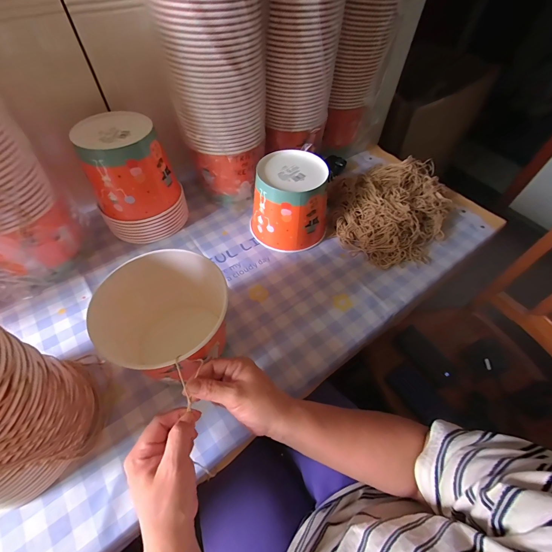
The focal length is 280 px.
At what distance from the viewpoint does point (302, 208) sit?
50.0cm

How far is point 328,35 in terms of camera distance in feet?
1.608

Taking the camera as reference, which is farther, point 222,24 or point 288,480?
point 288,480

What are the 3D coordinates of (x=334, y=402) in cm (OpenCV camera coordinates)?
(11.6, 25.1, 56.4)

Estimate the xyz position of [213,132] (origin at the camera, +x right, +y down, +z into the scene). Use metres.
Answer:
(-0.110, -0.253, 0.501)

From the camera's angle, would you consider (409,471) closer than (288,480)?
Yes

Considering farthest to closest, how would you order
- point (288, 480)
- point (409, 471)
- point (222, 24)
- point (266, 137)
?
1. point (266, 137)
2. point (288, 480)
3. point (222, 24)
4. point (409, 471)

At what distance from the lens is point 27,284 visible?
47.4cm

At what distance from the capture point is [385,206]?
57.6 centimetres

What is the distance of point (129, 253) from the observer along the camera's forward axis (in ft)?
1.836

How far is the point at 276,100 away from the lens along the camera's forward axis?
21.93 inches

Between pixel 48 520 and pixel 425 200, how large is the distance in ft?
2.576

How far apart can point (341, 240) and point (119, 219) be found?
1.422 ft

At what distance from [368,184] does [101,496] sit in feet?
2.156

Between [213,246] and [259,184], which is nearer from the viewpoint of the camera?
[259,184]

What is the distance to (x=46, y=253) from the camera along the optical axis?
0.479m

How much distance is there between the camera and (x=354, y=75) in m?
0.651

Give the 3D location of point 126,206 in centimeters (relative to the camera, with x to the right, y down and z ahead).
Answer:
(-26.8, -12.6, 51.2)

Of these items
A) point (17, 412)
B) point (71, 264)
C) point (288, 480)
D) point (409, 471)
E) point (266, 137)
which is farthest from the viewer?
point (266, 137)

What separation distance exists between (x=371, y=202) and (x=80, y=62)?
0.574 meters

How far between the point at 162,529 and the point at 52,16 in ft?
2.241

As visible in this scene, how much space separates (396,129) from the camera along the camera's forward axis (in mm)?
1114

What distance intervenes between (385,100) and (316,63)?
0.667m
